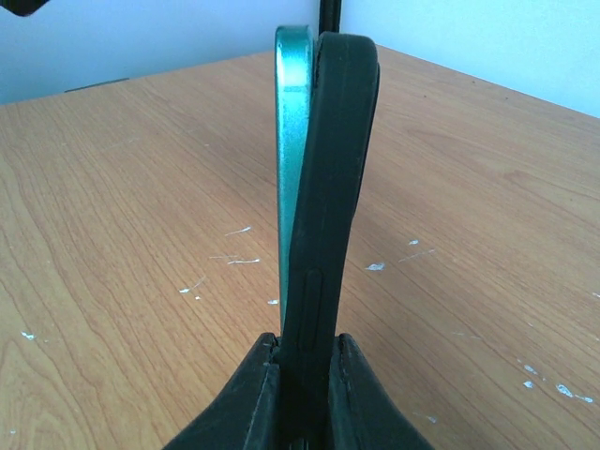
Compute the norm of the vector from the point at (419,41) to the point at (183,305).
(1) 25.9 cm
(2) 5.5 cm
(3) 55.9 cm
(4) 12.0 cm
3
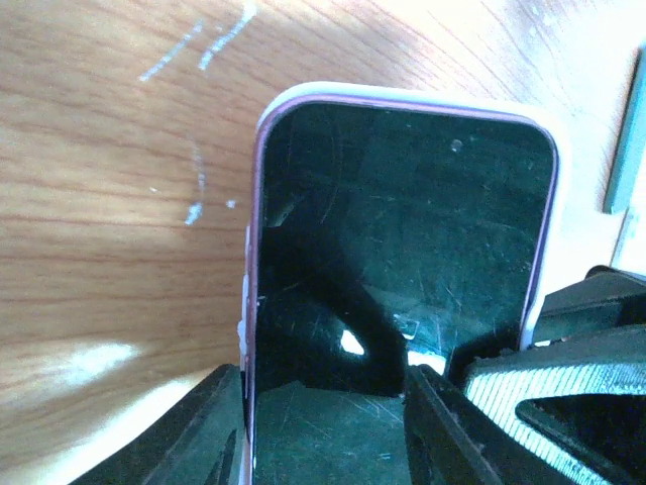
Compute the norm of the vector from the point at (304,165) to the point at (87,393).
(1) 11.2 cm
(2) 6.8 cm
2
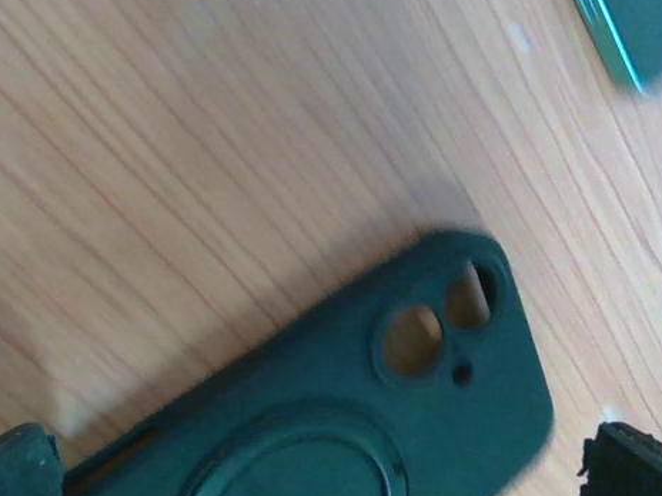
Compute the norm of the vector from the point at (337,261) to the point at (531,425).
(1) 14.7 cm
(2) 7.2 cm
2
